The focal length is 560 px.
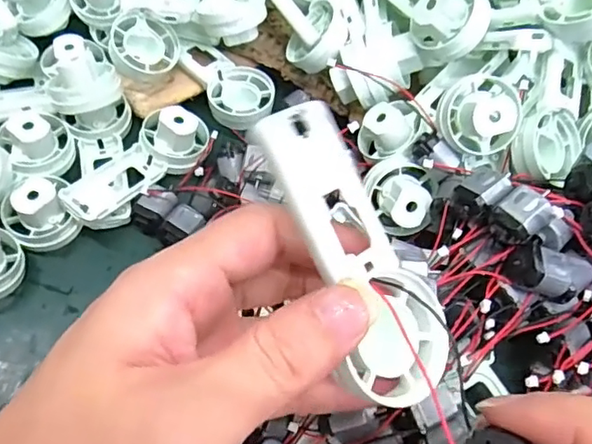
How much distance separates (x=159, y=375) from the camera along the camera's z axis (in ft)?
0.446

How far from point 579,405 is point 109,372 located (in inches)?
4.63

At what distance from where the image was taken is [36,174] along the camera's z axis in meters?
0.300

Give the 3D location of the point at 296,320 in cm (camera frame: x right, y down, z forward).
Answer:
(0.0, 2.6, 14.8)

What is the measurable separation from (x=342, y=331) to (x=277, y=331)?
0.017 m

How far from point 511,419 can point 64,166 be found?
0.857 ft

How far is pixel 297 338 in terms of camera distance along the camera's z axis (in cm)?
14.5

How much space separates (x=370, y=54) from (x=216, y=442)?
0.772 feet

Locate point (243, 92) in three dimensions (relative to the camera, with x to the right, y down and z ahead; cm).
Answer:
(-3.2, -8.0, 34.5)

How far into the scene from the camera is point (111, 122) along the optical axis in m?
0.332

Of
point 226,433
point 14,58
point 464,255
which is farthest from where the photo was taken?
point 14,58

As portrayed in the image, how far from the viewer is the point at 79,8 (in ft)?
1.105

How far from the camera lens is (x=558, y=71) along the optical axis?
0.929 feet

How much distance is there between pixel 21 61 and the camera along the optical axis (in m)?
0.333

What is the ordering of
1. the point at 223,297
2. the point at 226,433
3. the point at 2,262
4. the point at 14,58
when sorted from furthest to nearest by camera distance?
the point at 14,58, the point at 2,262, the point at 223,297, the point at 226,433

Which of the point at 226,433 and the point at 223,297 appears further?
the point at 223,297

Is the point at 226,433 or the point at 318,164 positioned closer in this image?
the point at 226,433

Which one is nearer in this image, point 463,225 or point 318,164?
point 318,164

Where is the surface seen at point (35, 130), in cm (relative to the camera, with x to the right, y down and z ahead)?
(-13.9, -4.9, 29.8)

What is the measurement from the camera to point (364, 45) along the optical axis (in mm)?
308

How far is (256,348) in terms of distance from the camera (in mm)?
141

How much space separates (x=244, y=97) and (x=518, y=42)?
0.157 metres

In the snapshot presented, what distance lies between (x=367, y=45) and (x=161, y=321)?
0.216 m
